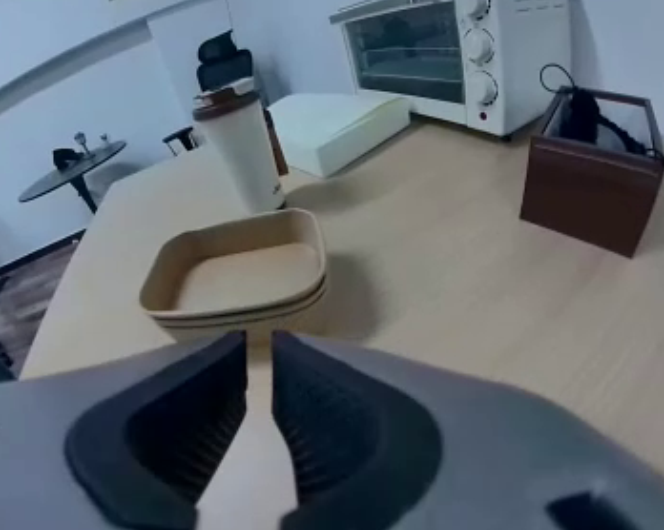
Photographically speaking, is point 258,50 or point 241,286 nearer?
point 241,286

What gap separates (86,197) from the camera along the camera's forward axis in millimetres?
1445

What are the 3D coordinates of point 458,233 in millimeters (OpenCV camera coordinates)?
(138, -30, 316)

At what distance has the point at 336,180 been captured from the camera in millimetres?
446

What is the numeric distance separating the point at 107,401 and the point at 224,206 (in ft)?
1.451

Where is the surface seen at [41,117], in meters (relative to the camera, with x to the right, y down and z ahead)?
(-2.173, -1.018, 1.257)

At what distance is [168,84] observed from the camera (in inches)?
64.04

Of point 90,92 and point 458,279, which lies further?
point 90,92

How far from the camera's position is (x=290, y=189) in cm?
45.2

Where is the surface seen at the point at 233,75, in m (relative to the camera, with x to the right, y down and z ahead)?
(-0.583, -1.194, 1.476)

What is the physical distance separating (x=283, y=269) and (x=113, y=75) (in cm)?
229.8

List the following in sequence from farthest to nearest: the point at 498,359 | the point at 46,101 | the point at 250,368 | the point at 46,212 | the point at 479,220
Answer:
the point at 46,212 > the point at 46,101 > the point at 479,220 > the point at 250,368 > the point at 498,359

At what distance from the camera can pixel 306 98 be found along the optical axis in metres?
0.620

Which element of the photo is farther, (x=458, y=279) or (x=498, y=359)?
(x=458, y=279)

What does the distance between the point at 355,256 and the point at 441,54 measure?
37.7 cm

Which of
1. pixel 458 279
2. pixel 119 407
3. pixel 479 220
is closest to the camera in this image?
pixel 119 407

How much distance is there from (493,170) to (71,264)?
708 millimetres

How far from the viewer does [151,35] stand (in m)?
1.344

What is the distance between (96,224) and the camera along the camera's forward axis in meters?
0.496

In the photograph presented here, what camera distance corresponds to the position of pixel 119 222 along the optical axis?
1.576ft

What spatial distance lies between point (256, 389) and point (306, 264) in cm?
12.8

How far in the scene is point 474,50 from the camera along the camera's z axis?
0.336 m

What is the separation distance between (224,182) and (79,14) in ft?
7.013
